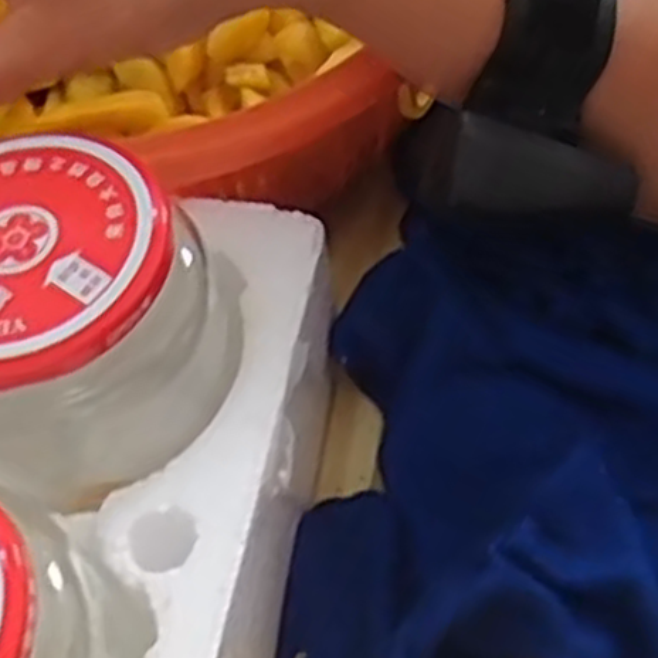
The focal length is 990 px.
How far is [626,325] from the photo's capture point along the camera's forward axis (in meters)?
0.35

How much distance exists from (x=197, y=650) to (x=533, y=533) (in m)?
0.11

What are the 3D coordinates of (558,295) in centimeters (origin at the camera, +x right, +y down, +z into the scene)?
(8.4, -1.2, 36.0)

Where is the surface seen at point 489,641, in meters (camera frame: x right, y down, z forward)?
(0.048, 0.090, 0.299)

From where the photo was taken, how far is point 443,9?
0.918 feet

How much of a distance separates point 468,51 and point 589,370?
0.12m

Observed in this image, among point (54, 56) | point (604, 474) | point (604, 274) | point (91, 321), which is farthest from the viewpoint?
point (604, 274)

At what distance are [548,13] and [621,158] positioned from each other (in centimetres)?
6.0

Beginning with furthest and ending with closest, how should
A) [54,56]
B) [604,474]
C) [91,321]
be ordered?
1. [604,474]
2. [54,56]
3. [91,321]

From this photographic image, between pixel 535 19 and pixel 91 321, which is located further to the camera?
pixel 535 19

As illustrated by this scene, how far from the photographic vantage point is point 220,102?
0.38 metres

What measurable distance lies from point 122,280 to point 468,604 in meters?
0.14

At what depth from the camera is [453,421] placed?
34.3 centimetres

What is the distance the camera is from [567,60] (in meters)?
0.29

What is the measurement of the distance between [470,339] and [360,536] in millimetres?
75

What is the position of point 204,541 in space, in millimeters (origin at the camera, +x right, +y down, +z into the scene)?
(-31, 54, 274)

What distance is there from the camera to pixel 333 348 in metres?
0.34

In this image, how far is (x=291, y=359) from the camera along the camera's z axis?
29.4 cm

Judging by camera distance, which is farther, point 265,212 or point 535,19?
point 265,212

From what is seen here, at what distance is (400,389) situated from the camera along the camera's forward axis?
1.137 ft

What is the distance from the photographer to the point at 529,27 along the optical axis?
0.29m

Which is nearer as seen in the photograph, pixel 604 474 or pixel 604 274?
pixel 604 474

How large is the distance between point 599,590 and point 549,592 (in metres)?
0.02
